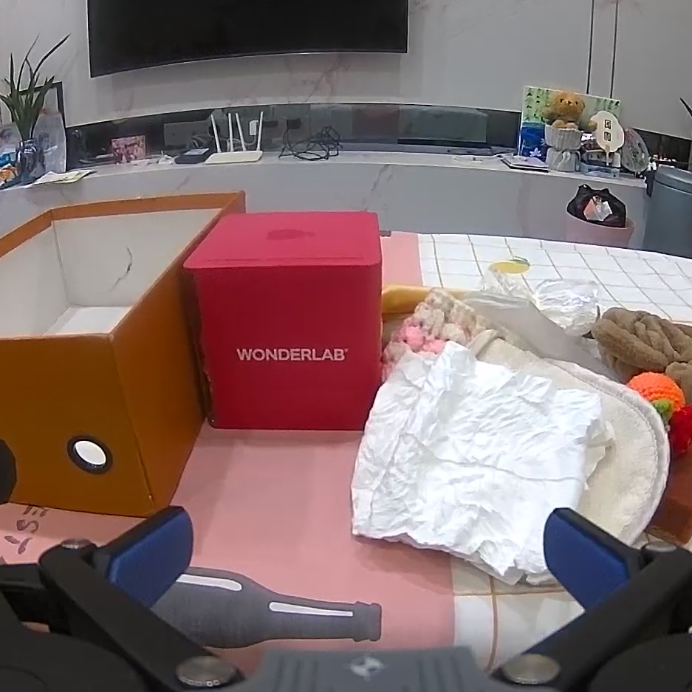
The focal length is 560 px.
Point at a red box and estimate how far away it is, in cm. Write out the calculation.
Position in the image: (290, 286)
Edges: (200, 321), (380, 321)
Span in pixels = 380 - 200 = 180 px
True span: about 10.9 cm
Distance from the camera = focal length * true span / span in pixels = 560 * 10.9 / 180 = 33.9 cm
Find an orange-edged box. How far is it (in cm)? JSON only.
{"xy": [52, 343], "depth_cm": 23.5}
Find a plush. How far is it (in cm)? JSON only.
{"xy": [635, 343], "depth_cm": 35.9}
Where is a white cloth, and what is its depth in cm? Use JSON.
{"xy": [471, 450], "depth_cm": 29.3}
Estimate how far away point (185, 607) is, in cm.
24.6
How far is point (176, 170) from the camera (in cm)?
176.5
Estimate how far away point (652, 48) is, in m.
1.643
